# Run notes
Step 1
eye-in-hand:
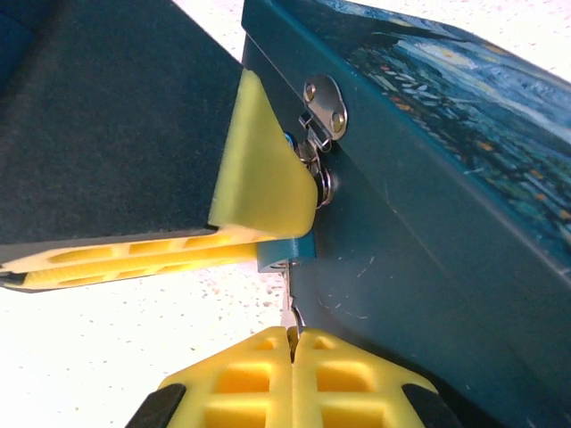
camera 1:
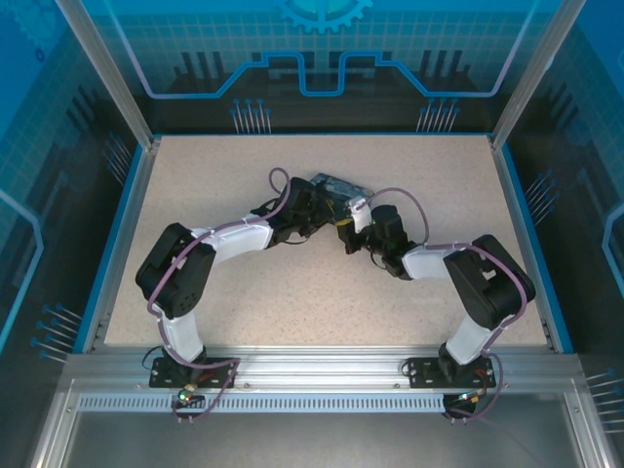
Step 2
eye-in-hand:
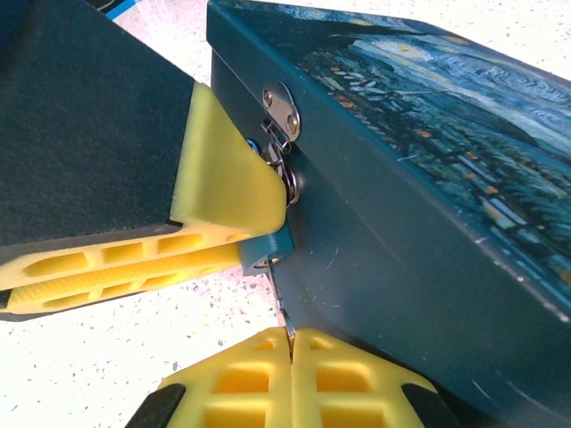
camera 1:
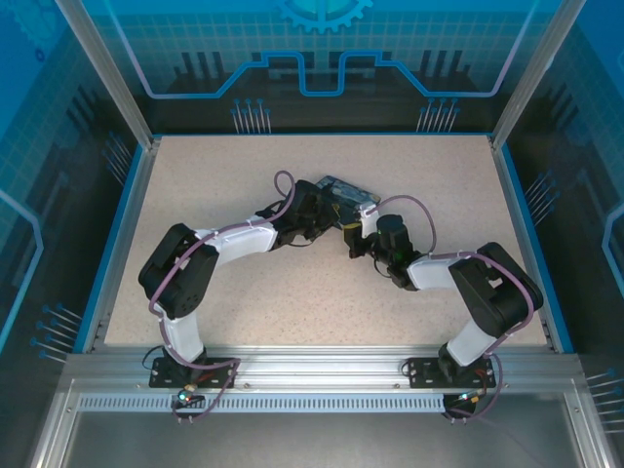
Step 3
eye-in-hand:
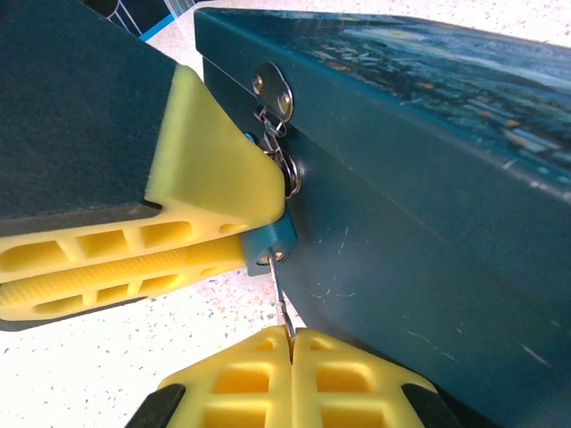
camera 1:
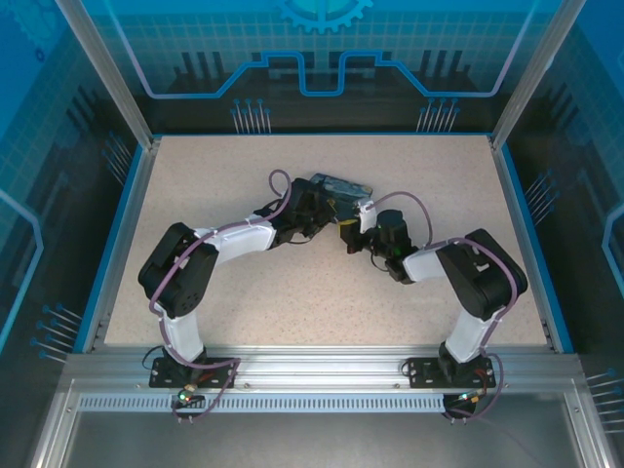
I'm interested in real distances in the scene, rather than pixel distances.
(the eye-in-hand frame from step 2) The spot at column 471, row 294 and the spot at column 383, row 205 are 2.2cm apart.
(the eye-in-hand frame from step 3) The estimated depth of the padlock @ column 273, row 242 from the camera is 8.6cm.
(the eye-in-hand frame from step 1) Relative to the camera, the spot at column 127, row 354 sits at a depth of 18.5cm.
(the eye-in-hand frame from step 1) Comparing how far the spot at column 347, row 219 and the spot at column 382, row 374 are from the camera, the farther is the spot at column 347, row 219.
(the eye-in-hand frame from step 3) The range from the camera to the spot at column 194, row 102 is 7.2cm.
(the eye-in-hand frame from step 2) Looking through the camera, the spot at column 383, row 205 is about 6.7cm away.
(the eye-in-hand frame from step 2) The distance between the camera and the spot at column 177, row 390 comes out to 6.3cm.
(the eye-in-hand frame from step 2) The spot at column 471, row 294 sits 5.4cm from the camera.
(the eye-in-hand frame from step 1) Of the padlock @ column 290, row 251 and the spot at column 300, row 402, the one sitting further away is the padlock @ column 290, row 251.
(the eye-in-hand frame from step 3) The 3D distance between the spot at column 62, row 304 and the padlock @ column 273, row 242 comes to 5.6cm.
